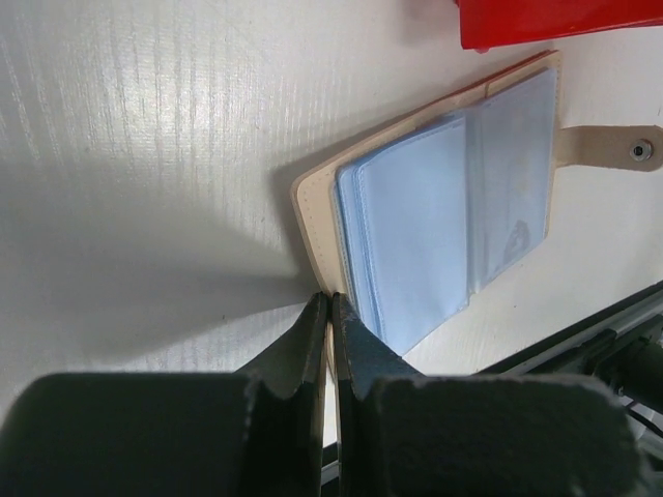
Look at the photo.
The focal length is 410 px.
Q1. Can you tell how far the spot at [295, 212] is from the camera? Give it in cm. Roughly is fine. Reply in plain English.
A1. Its depth is about 14 cm.

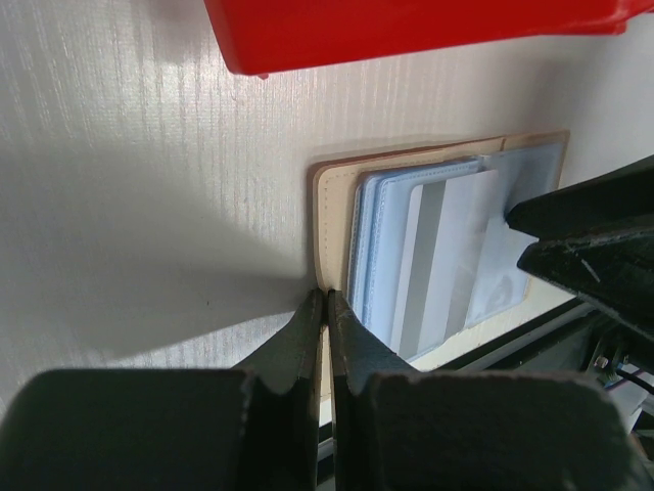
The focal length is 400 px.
Q2. Can you tell how far the spot at [314, 130] is from the camera? Give it in cm. Roughly is fine. Reply in plain English.
A2. Its depth is about 13 cm.

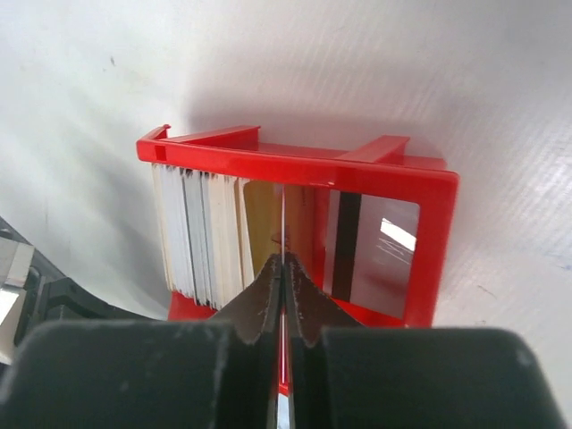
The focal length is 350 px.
Q3. Can you tell how far the spot at [84, 256] is from the camera? Give it in cm. Roughly is fine. Reply in plain English.
A3. Its depth is about 38 cm.

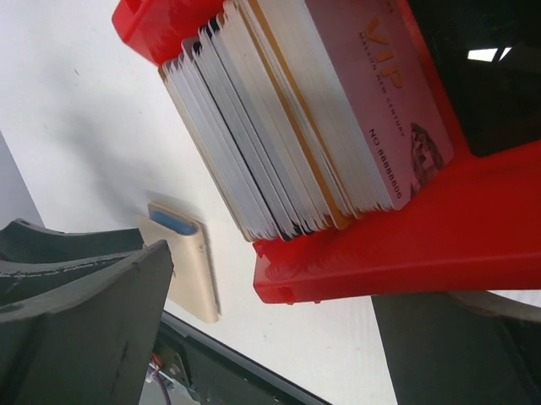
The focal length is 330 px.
Q4. Can you tell how far the spot at [262, 361] is from the camera? Give it in cm. Roughly is fine. Reply in plain English.
A4. Its depth is about 31 cm.

